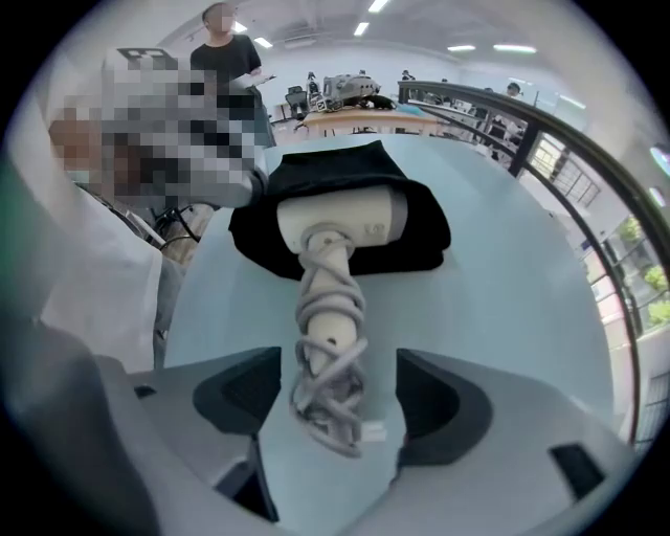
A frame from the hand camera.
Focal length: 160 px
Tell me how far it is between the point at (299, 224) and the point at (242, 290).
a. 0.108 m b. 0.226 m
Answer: a. 0.108 m
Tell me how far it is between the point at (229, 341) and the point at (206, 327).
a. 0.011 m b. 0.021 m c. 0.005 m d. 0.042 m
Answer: d. 0.042 m
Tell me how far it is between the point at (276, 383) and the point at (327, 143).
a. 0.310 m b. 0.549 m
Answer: b. 0.549 m
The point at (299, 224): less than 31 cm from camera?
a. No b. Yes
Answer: b. Yes
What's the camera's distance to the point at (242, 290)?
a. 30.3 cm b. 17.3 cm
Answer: b. 17.3 cm
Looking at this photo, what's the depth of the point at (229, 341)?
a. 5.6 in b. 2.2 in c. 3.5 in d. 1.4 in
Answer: a. 5.6 in
